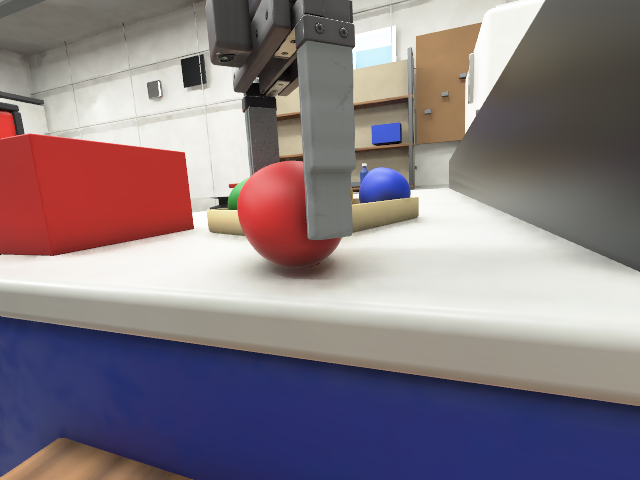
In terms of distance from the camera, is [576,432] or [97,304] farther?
[97,304]

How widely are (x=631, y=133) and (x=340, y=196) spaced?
175 millimetres

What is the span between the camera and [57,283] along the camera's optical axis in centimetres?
23.2

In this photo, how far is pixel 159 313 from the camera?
0.638ft

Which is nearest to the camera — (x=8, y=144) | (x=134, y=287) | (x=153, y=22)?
(x=134, y=287)

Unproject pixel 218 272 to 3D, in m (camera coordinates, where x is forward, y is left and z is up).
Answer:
(0.232, 0.074, -0.024)

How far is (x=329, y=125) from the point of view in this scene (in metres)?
0.16

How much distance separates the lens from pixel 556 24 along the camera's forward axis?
0.30 m

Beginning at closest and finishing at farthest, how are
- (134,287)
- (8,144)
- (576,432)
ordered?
1. (576,432)
2. (134,287)
3. (8,144)

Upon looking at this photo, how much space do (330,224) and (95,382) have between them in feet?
0.80

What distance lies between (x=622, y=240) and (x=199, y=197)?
19.487 feet

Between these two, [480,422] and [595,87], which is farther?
[595,87]

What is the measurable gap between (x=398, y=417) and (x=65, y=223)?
396mm

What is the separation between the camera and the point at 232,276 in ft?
0.72

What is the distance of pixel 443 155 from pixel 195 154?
4.02m

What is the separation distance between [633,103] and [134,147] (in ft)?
1.68

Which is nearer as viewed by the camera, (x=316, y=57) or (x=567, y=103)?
(x=316, y=57)

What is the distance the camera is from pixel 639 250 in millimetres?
178

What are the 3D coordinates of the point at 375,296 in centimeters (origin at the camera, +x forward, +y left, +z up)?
(16.2, -2.8, -2.9)

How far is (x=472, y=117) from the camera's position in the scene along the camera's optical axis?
2.25 meters

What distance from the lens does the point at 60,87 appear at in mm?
6185

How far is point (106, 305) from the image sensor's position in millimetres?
210

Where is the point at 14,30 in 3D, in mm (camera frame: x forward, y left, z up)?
(5490, 5285, 3624)
